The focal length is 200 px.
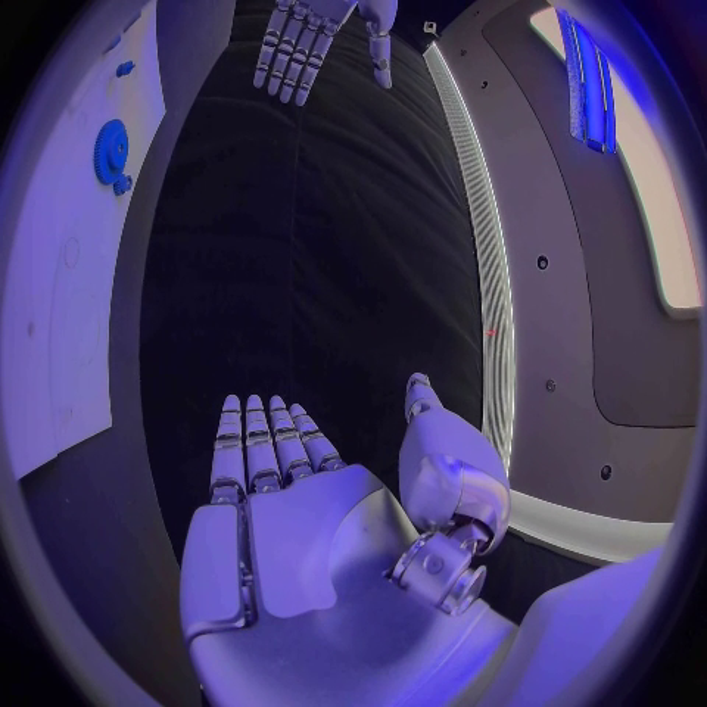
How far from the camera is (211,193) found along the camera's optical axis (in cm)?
48.8

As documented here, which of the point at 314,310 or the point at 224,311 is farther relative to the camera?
the point at 314,310

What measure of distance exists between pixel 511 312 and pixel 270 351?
1.470 m

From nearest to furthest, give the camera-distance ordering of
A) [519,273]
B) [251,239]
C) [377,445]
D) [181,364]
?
[181,364] < [251,239] < [377,445] < [519,273]

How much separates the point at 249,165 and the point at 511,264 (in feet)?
5.261

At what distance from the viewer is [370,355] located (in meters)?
0.768

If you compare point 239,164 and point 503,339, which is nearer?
point 239,164

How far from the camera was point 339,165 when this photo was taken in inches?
28.19

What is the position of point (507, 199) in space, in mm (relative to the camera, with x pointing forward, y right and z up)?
(1041, 1204, 926)

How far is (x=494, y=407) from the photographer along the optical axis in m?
1.119

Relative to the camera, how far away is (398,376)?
83.1cm

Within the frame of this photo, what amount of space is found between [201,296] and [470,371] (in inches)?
53.99

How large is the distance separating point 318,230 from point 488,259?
4.025 ft

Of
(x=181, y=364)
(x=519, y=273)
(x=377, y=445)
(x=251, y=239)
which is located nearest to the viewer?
(x=181, y=364)

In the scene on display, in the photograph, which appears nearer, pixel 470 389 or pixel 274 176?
pixel 274 176

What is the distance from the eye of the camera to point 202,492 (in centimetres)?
46.2

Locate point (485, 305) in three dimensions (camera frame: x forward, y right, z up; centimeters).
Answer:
(117.5, 95.4, 26.3)

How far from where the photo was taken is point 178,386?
1.489 feet

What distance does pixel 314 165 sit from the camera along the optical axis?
66.5 cm

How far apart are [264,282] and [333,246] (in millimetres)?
276

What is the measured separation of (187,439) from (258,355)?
0.306 meters

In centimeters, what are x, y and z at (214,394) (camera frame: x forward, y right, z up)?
(50.7, -39.2, -9.7)

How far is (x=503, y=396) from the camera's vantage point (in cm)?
109.5
